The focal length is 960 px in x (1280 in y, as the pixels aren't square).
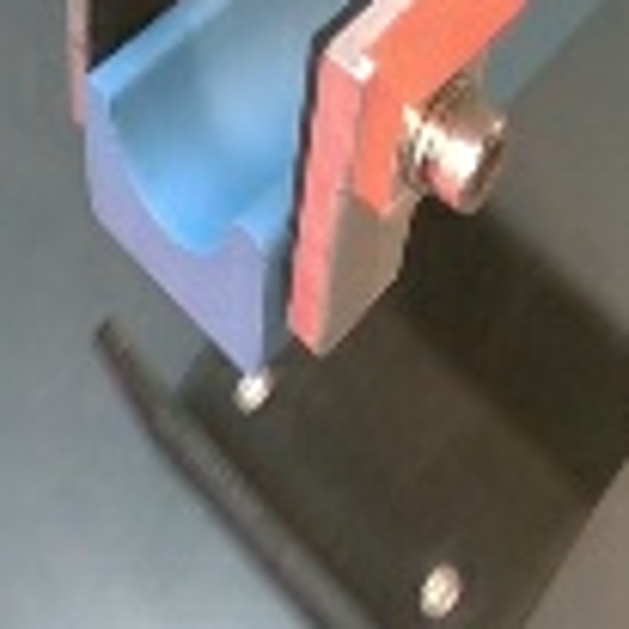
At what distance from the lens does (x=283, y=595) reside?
0.31 meters

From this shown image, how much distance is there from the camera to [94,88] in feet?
0.47

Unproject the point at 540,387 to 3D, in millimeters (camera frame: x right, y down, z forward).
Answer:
(67, 17, 303)

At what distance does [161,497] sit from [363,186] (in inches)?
8.40

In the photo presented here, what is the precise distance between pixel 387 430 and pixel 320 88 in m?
0.20

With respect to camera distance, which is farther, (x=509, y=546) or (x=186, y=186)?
(x=509, y=546)

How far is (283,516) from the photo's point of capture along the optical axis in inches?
12.02

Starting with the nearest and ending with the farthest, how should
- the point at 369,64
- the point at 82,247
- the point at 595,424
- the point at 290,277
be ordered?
the point at 369,64 < the point at 290,277 < the point at 595,424 < the point at 82,247

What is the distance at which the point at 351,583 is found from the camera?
29.9 centimetres

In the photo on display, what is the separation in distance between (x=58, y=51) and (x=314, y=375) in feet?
0.47

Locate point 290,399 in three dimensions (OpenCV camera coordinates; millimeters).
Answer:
(-9, 21, 317)

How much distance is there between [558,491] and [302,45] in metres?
0.17

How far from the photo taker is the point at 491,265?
0.30 meters

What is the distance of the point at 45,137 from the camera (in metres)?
0.36

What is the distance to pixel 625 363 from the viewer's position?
28.6 cm

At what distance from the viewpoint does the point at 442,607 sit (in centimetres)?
29.1

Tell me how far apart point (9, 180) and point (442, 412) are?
0.17 m

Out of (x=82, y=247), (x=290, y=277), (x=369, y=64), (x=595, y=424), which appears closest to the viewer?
(x=369, y=64)

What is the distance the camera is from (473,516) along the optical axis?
0.995ft

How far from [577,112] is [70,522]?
203 mm

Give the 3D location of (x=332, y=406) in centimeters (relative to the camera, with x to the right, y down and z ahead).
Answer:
(0.5, 2.3, 31.5)

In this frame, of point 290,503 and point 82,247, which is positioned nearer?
point 290,503
